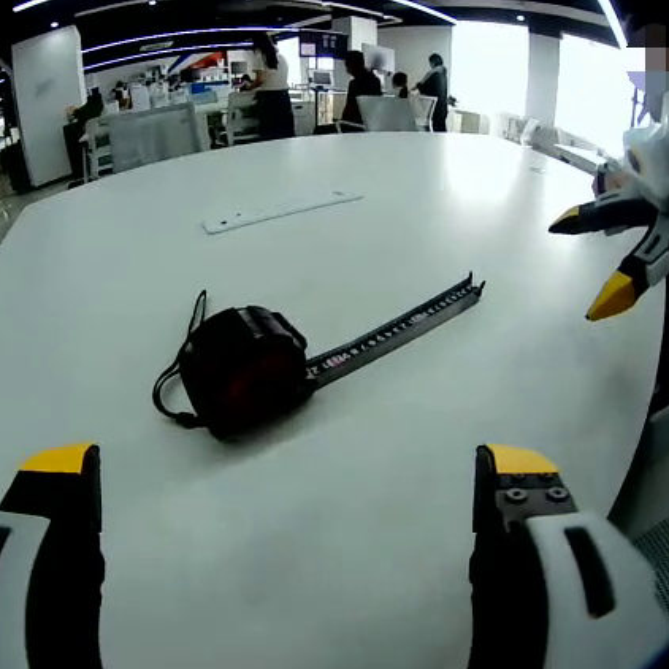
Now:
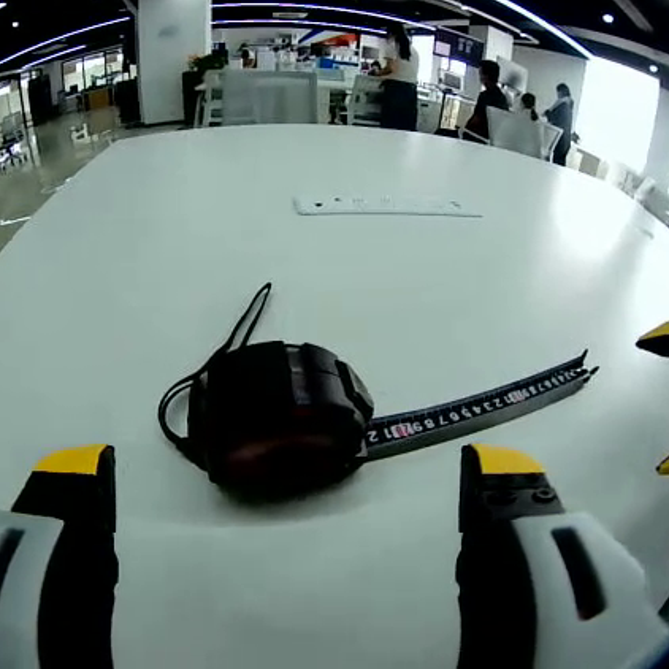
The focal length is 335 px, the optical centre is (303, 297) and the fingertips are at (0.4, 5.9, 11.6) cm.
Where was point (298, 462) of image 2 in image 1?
[266, 388]
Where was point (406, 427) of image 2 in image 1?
[338, 358]
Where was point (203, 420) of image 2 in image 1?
[195, 376]
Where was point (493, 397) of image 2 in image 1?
[399, 322]
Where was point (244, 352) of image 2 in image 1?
[212, 321]
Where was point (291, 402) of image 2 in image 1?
[252, 338]
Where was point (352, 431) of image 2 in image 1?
[296, 354]
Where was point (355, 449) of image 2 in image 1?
[303, 374]
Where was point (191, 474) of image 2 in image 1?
[189, 439]
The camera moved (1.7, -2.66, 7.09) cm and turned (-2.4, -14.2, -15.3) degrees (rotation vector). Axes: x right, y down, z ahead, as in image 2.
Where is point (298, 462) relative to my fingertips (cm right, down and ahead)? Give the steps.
Match in image 1: (266, 388)
Lens distortion: too large to triangulate
Depth ≈ 13.8 cm
Right of the camera ≈ -0.2 cm
Down from the camera ≈ 7.4 cm
Offset = (right, down, depth) - fingertips = (-0.2, 7.4, 13.8) - (0.4, 5.9, 11.6) = (-0.6, 1.5, 2.2) cm
Between the fingers? no
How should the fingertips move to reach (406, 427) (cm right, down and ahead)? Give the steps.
Match in image 1: (338, 358)
Lens distortion: too large to triangulate
Depth ≈ 18.9 cm
Right of the camera ≈ 6.4 cm
Down from the camera ≈ 8.1 cm
Offset = (right, down, depth) - fingertips = (6.4, 8.1, 18.9) - (0.4, 5.9, 11.6) = (6.0, 2.2, 7.3) cm
Between the fingers? no
